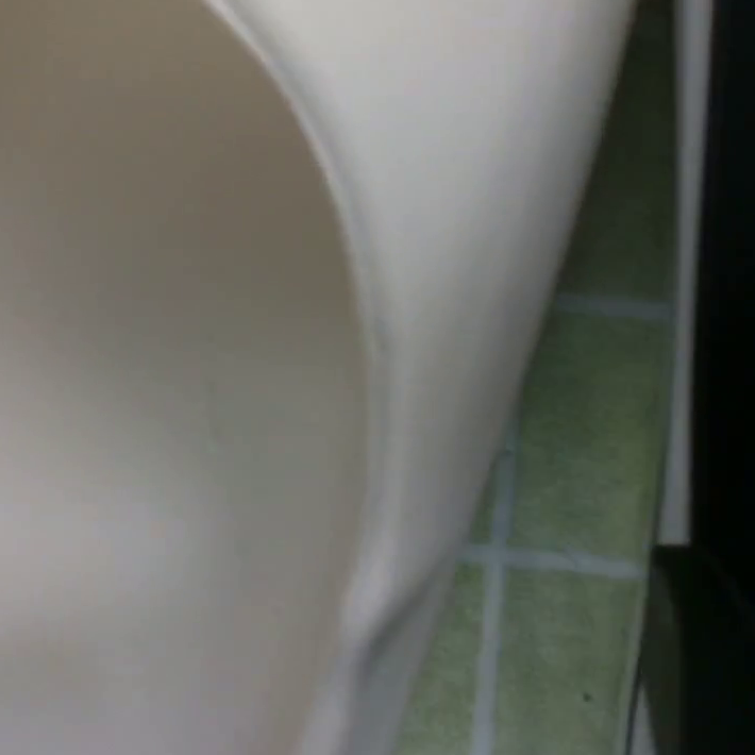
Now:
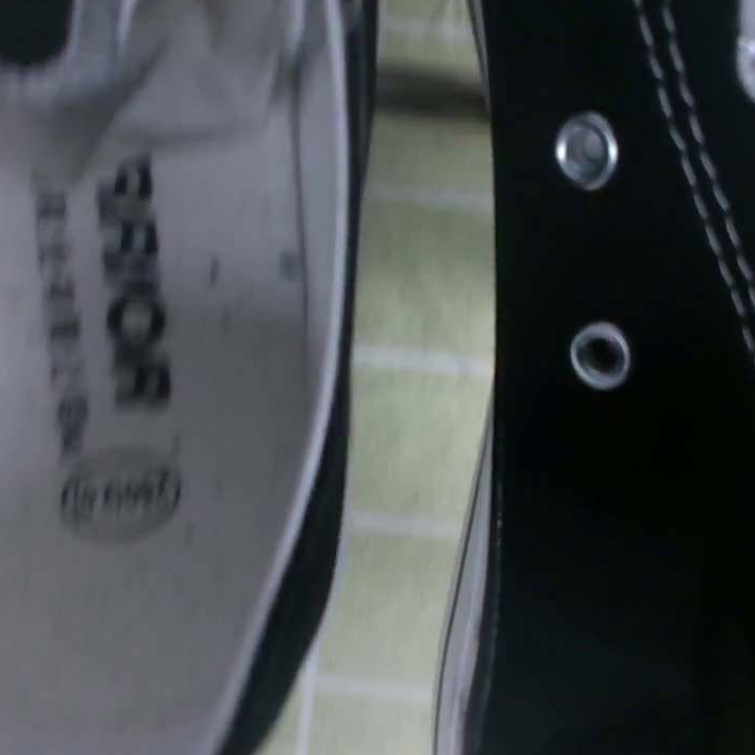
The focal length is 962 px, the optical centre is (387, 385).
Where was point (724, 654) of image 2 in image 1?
on the gripper
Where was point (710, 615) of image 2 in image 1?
on the gripper
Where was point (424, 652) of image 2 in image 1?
out of view
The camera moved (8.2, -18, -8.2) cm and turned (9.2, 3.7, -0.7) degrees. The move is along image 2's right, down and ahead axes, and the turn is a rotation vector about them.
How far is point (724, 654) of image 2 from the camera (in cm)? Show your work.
Match in image 1: it moves with the camera, so can't triangulate
Estimated depth ≈ 10.4 cm
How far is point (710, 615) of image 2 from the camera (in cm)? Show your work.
Match in image 1: it moves with the camera, so can't triangulate
Estimated depth ≈ 11.2 cm
